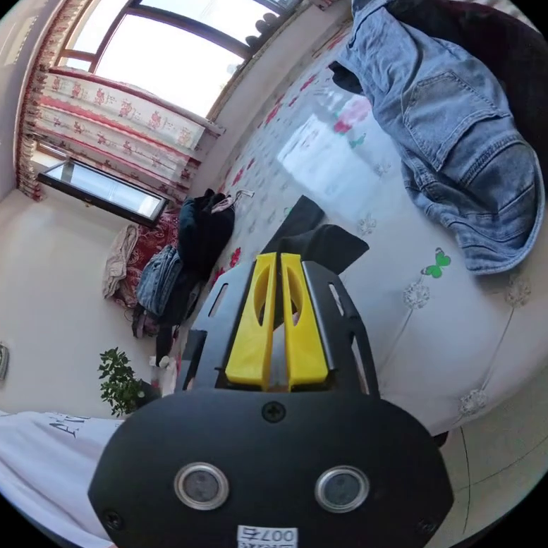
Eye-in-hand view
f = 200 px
- less depth (the point at column 419, row 249 vs the point at column 211, row 149): The point at column 419, row 249
- the point at column 138, row 388 or the point at column 414, row 278 farther away: The point at column 138, row 388
- the point at column 265, row 173 depth: 887 millimeters
- camera depth of the point at column 166, row 348: 1364 millimeters
- camera range to the point at column 197, row 142: 1673 millimeters
- straight-line distance the point at column 414, row 278 to the point at column 138, row 388: 1562 millimeters
- Euclidean the point at column 419, row 249–the point at column 211, row 149: 2173 millimeters
